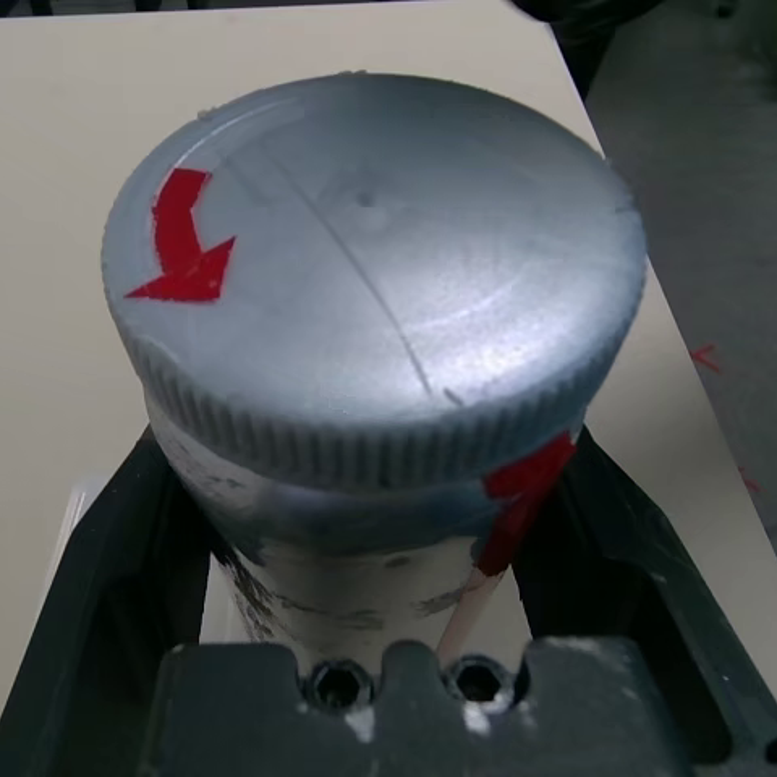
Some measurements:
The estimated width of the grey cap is 0.057 m.
